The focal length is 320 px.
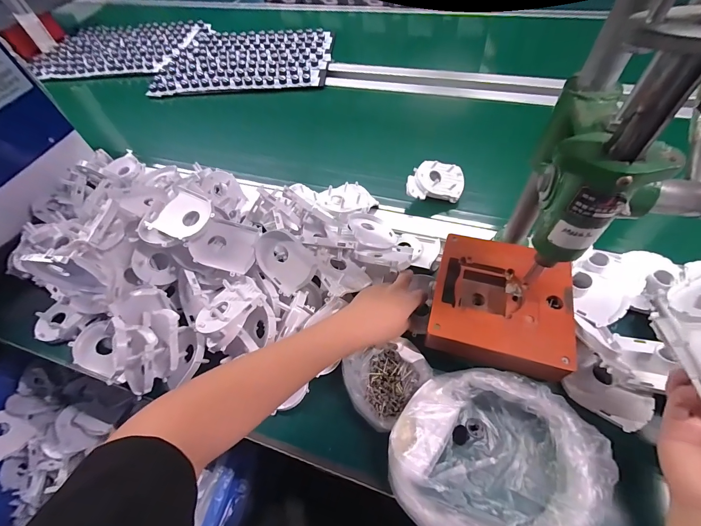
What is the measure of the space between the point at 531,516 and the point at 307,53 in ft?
3.40

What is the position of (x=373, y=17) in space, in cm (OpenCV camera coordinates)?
(7.9, -83.6, 109.6)

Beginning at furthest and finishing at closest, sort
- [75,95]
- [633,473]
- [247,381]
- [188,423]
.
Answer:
[75,95] > [633,473] > [247,381] > [188,423]

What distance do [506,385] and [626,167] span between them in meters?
0.24

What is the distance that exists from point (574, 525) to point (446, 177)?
1.530 feet

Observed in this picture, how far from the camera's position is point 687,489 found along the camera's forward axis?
0.905 ft

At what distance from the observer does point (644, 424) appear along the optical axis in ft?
1.12

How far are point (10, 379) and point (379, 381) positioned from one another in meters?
0.72

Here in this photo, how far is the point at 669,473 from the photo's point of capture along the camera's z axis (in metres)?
0.29

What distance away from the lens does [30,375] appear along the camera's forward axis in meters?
0.61

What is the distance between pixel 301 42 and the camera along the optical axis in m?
0.92

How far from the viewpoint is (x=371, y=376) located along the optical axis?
391 mm

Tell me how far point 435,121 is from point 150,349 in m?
1.26

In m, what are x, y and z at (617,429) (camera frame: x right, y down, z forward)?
(0.287, 0.179, 0.347)

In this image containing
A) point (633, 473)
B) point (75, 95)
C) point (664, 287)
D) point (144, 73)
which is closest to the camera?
point (633, 473)

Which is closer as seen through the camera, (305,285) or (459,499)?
(459,499)

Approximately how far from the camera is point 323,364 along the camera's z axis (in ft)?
1.10

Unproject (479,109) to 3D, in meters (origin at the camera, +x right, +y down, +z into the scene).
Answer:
(0.466, -0.554, 1.161)

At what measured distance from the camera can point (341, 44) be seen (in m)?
1.18

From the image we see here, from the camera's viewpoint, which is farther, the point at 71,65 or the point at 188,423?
the point at 71,65

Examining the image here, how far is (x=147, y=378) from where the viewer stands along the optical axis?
38.2 centimetres

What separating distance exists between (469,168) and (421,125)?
0.879 ft

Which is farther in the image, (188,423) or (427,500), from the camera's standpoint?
(427,500)
